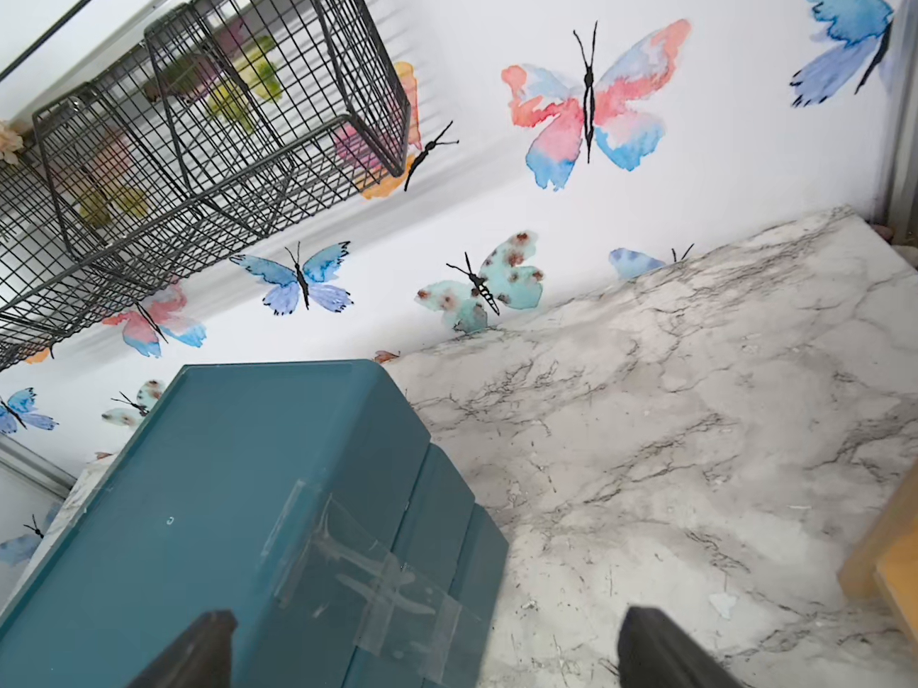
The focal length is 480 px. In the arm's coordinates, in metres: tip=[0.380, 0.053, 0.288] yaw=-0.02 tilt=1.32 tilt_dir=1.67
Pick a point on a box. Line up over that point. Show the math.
Box: pixel (189, 523)
Going straight down, the gripper lands: below the image
Error right in the image ≈ -0.151 m
Error up in the image ≈ 0.090 m
Image right, in the arm's axes = (cos(yaw), sin(yaw)) = (cos(-0.02), sin(-0.02)) = (1.000, -0.020)
Image up, in the arm's axes = (-sin(yaw), cos(yaw)) = (0.020, 1.000)
Move = error right × image right + error up × image up = -0.151 × (1.000, -0.020) + 0.090 × (0.020, 1.000) = (-0.149, 0.093) m
New position = tip + move = (0.380, 0.053) + (-0.149, 0.093) = (0.231, 0.146) m
Distance to move = √((-0.149)² + 0.093²) = 0.176 m
Lined up to begin with (within 0.02 m)? 0.176 ≥ 0.02, so no
